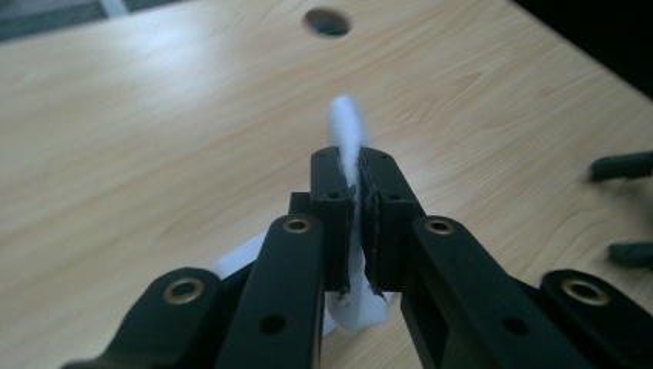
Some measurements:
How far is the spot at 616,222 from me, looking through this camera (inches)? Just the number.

10.8

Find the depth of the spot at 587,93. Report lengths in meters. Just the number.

0.362

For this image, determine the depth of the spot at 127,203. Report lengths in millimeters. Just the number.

213

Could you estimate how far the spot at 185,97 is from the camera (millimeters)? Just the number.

265

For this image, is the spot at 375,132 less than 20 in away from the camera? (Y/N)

Y

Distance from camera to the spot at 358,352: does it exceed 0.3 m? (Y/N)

N

